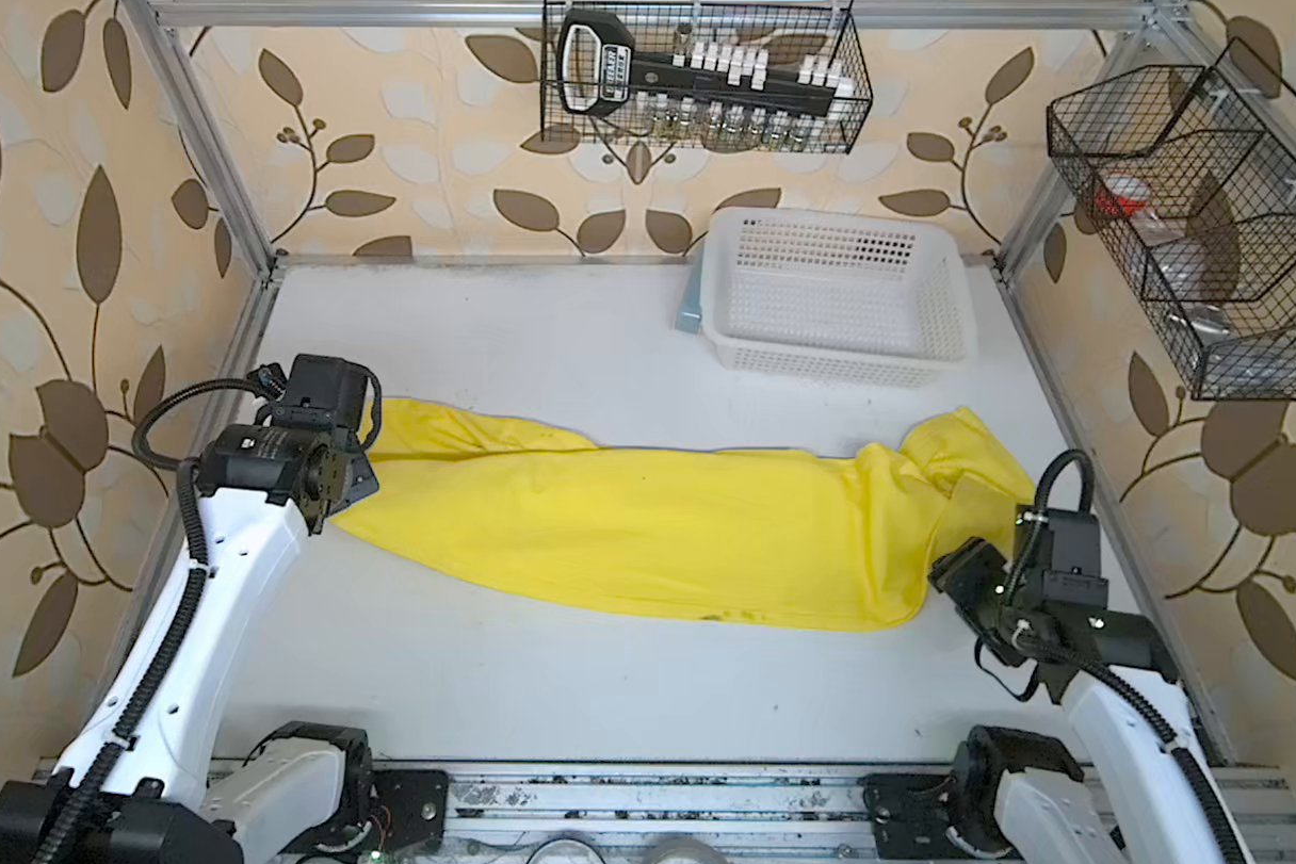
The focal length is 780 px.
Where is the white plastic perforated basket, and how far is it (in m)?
(784, 293), 1.190 m
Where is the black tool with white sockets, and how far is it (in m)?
(601, 65), 0.863 m
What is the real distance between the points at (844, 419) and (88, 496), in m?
0.91
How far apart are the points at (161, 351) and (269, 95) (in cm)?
36.4
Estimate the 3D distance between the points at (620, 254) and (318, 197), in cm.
47.2
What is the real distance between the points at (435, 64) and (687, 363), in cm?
52.7
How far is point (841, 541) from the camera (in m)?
0.92
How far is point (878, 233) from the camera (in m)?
1.15
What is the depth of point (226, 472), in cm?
52.8
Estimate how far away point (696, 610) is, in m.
0.87
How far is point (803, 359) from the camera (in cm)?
102.3
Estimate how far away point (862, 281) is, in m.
1.18
